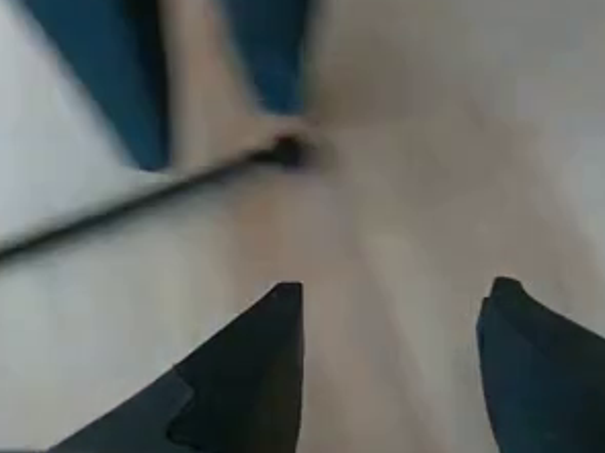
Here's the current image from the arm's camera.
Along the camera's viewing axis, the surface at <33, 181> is 151 mm out.
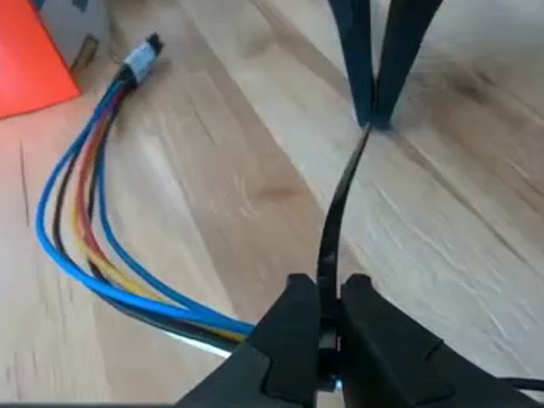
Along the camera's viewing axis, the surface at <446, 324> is 144 mm out.
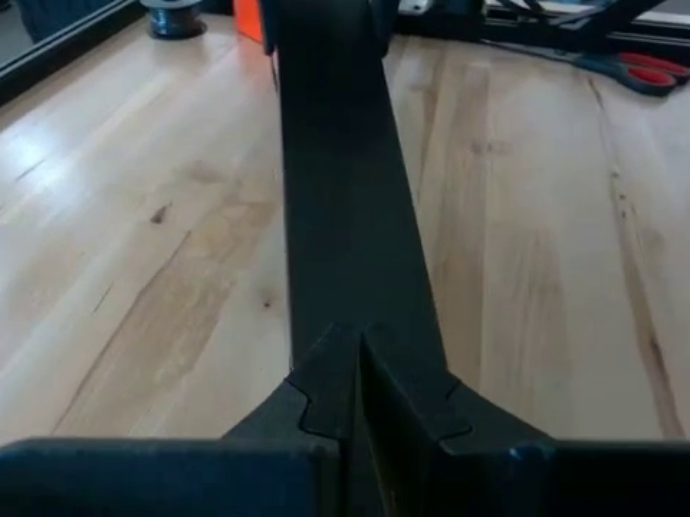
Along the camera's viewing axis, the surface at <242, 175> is 325 mm out.
